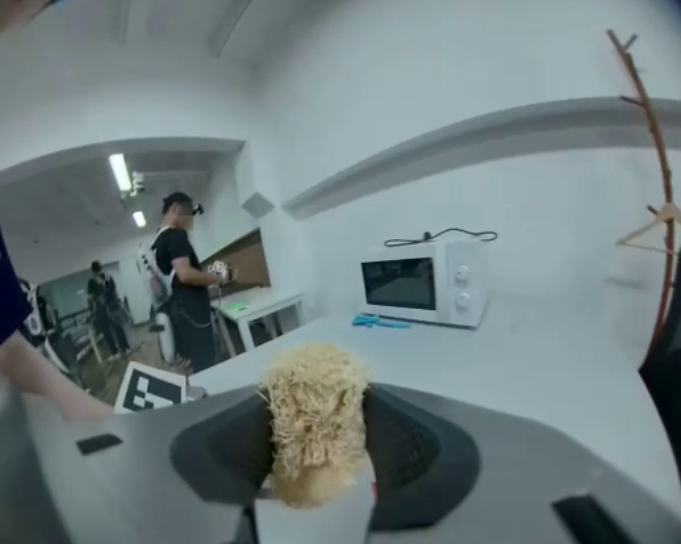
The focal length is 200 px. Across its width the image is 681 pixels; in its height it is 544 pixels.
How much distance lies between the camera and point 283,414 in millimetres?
77

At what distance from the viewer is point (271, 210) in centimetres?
162.4

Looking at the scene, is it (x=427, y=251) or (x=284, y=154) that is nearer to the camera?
(x=427, y=251)

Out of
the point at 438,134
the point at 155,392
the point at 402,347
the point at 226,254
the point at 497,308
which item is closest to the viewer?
the point at 155,392

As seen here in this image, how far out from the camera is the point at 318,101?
1.081m

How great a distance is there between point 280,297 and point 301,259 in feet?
1.368

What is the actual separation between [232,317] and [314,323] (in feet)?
2.261

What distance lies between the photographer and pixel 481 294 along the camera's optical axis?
500 millimetres

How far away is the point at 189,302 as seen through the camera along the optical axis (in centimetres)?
100.0

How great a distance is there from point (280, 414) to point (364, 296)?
0.677 meters

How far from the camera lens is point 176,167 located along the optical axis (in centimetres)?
239.8

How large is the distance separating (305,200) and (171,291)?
116.0 cm

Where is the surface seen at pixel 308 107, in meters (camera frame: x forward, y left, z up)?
(1.144, 0.198, 1.140)

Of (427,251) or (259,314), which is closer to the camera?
(427,251)

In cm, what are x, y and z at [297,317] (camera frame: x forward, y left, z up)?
(166.2, 36.8, -39.4)

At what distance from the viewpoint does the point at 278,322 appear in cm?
199.6

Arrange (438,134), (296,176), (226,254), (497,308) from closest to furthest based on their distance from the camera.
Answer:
(497,308)
(438,134)
(296,176)
(226,254)

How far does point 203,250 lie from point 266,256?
3066 mm

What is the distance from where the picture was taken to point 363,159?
1000 millimetres

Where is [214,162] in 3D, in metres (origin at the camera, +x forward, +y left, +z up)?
(2.576, 1.937, 1.772)

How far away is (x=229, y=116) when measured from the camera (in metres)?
1.286

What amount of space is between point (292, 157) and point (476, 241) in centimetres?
137.3

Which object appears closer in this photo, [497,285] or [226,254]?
[497,285]
